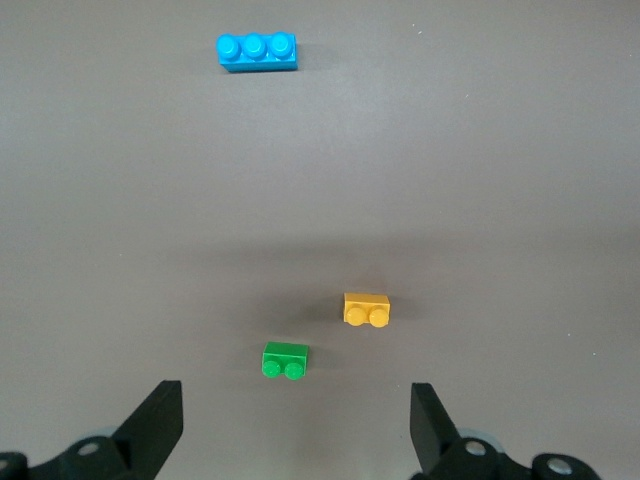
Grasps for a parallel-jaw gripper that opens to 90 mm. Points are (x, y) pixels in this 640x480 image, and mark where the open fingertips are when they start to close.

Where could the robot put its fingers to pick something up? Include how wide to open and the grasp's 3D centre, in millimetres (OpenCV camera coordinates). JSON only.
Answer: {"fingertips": [[258, 347], [310, 367]], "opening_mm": 83, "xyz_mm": [-57, 166, 569]}

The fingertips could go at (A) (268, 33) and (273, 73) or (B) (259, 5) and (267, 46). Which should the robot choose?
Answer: A

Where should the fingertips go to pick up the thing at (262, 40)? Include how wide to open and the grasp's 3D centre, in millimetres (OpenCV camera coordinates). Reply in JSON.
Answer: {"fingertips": [[258, 31], [261, 75]], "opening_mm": 52, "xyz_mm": [-79, -238, 481]}

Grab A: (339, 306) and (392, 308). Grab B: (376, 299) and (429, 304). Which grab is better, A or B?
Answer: A

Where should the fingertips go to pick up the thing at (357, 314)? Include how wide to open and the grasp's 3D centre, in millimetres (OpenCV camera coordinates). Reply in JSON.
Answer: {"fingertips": [[365, 325], [366, 289]], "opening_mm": 55, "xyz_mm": [61, 90, 550]}

